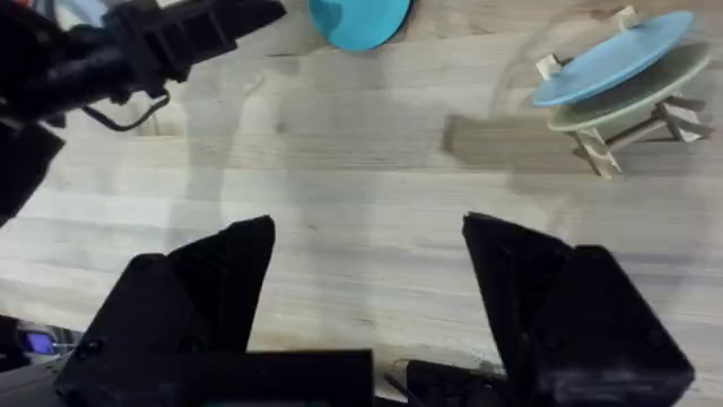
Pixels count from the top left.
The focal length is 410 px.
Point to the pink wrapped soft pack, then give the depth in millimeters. Not in frame.
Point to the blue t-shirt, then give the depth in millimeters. Not in this picture.
Where in the image do you see a cream plate, and how far from the camera (in millimeters)? (633, 95), 276 millimetres
